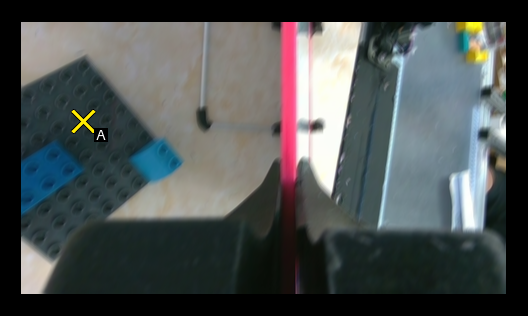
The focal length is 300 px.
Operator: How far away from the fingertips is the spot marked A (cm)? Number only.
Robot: 21.9
